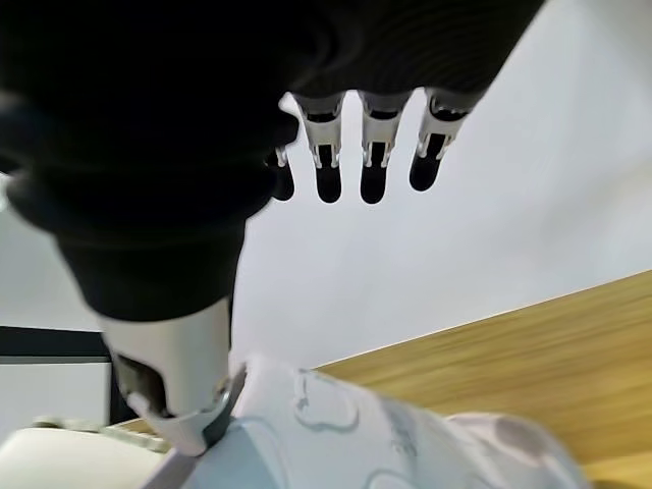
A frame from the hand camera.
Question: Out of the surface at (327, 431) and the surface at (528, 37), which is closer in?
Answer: The surface at (327, 431)

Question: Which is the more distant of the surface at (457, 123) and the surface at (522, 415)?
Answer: The surface at (522, 415)

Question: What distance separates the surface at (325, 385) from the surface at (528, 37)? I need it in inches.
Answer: 14.5 inches

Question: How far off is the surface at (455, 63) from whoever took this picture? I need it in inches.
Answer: 2.7 inches

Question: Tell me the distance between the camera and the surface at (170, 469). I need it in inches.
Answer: 3.5 inches

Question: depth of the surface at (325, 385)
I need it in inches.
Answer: 4.9 inches

